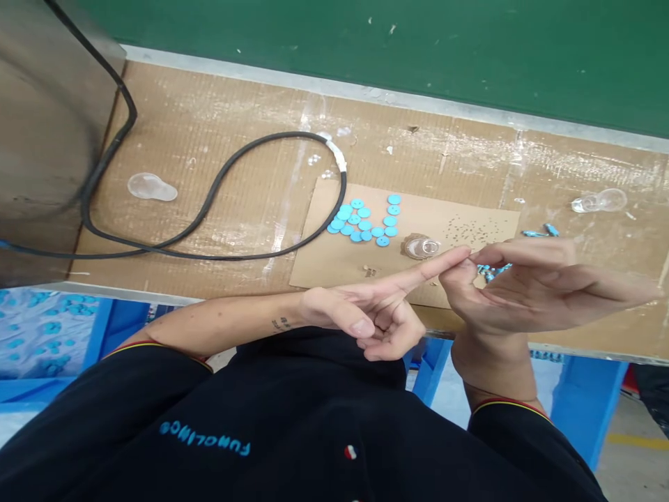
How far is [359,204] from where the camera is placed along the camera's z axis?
290 mm

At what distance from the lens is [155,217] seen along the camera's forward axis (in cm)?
28.7

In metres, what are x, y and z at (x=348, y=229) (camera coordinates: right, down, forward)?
(0.019, -0.037, 0.288)

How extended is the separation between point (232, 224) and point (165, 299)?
0.163m

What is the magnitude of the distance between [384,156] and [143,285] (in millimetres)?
396

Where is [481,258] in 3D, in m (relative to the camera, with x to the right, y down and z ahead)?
(0.101, 0.007, 0.150)

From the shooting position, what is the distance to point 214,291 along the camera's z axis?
293 millimetres

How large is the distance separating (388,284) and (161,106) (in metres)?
0.398

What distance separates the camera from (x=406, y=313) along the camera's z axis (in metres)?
0.160

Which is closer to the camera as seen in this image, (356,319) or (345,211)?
(356,319)

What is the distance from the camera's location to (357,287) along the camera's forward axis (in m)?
0.173

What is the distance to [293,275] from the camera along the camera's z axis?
0.293 metres

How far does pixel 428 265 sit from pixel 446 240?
16.8 centimetres

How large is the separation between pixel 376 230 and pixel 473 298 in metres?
0.163

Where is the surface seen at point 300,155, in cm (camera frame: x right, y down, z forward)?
(-4.5, -16.9, 29.2)

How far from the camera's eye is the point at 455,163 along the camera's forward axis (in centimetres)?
30.1

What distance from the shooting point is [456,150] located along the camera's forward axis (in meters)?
0.301

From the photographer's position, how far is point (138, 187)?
258 mm

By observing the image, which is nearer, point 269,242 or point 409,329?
point 409,329

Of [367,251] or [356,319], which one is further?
[367,251]

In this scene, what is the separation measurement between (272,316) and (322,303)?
9.8 centimetres
